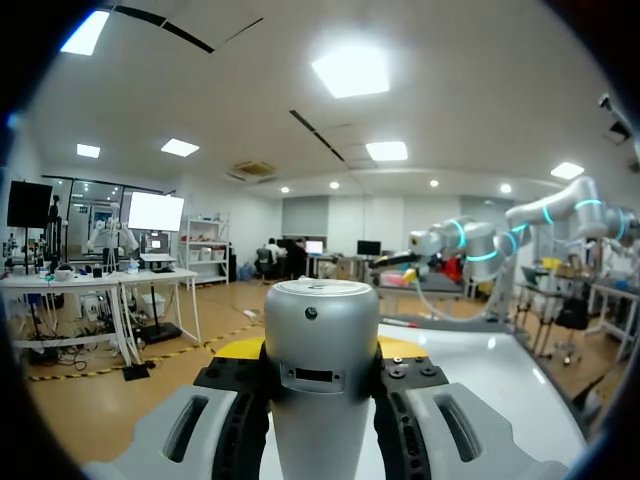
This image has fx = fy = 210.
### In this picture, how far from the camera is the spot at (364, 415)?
approx. 7.6 centimeters

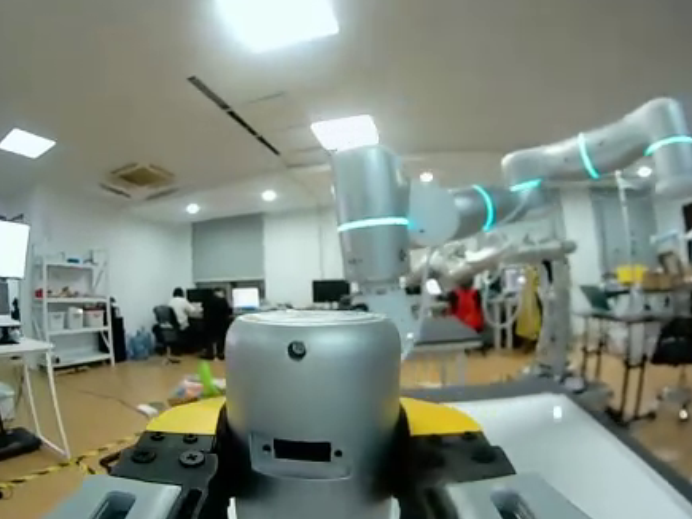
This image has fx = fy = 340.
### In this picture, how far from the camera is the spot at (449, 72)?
approx. 233.8 centimeters

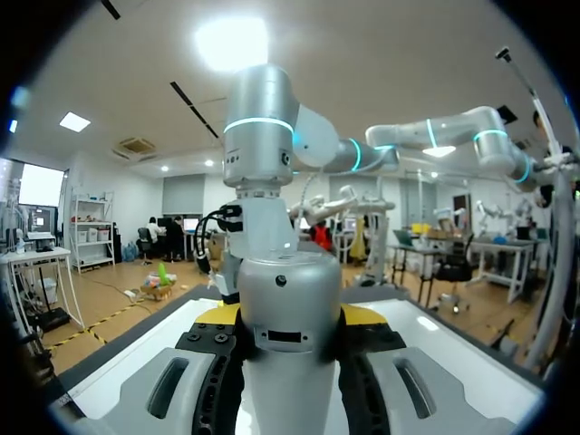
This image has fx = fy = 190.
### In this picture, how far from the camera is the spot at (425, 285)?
approx. 230.1 centimeters

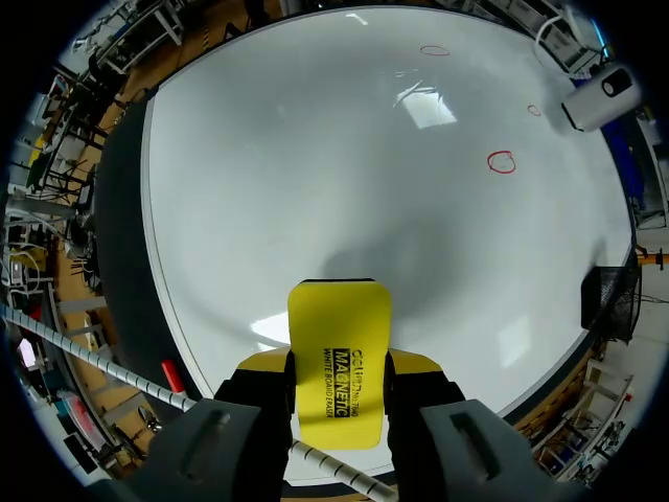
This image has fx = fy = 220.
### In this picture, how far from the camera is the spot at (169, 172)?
approx. 16.6 centimeters

